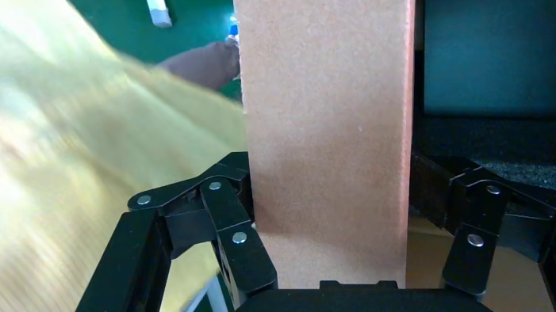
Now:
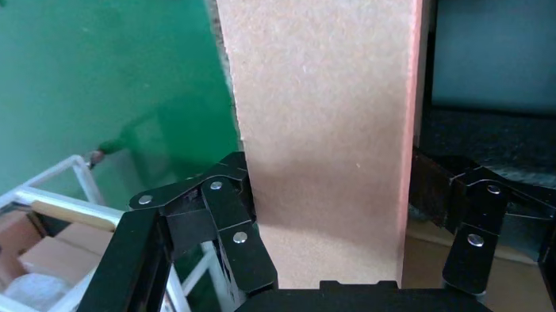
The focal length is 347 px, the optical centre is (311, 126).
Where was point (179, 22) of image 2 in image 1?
[173, 50]
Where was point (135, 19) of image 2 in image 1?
[129, 49]
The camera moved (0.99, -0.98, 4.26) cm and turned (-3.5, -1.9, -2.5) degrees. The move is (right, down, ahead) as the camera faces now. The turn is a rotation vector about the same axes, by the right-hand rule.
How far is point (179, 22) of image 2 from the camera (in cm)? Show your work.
Same point in image 1: (173, 50)
Lens distortion: small
Without the rotation = (173, 50) rotated by (3.5, 1.9, 2.5) degrees = (188, 23)
Disparity in x = 188 - 179 = 9 px, too small to triangulate
Depth ~ 98.0 cm
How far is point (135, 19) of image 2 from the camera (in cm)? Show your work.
Same point in image 1: (129, 49)
Lens distortion: small
Without the rotation = (129, 49) rotated by (3.5, 1.9, 2.5) degrees = (145, 20)
Disparity in x = 145 - 135 = 10 px
Pixels from centre = 145 - 311 = -166 px
Depth = (focal length * move right - pixels from centre * move ahead) / disparity = (347 * 0.99 - (-166) * 4.26) / 10 = (343.53 - (-707.16)) / 10 = 1050.69 / 10 = 105.1 cm
